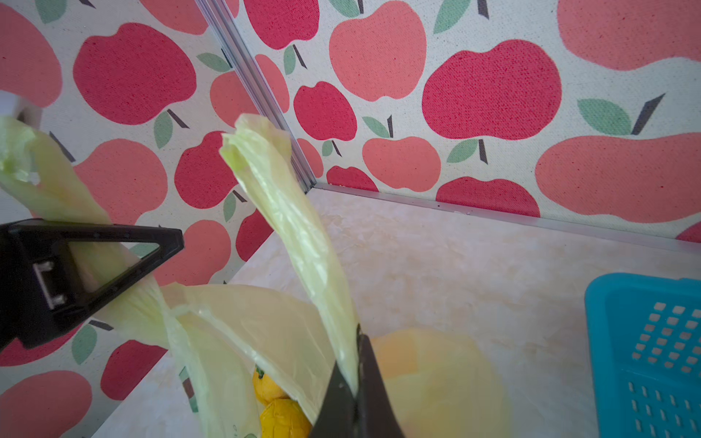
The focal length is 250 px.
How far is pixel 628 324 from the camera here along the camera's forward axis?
23.0 centimetres

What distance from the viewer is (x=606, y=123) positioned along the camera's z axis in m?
0.305

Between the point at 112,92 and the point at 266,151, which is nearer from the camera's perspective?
the point at 266,151

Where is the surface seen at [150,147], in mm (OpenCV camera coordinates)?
(-398, -111, 477)

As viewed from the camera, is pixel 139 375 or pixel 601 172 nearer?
pixel 601 172

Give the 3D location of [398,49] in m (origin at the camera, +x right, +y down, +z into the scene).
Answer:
(0.071, -0.235, 0.387)

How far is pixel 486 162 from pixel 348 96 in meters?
0.288

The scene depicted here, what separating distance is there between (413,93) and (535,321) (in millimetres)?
363

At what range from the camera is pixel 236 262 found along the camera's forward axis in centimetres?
65.0

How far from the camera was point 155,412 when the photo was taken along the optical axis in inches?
16.17

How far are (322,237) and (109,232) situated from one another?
175 millimetres

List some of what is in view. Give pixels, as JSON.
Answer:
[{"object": "fruit", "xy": [282, 417]}]

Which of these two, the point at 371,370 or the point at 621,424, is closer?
the point at 371,370

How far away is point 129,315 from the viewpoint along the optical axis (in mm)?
186

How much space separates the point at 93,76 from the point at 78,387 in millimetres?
519

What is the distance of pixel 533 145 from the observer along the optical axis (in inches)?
14.44

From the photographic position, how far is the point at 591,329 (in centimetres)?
20.5

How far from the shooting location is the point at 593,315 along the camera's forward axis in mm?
210
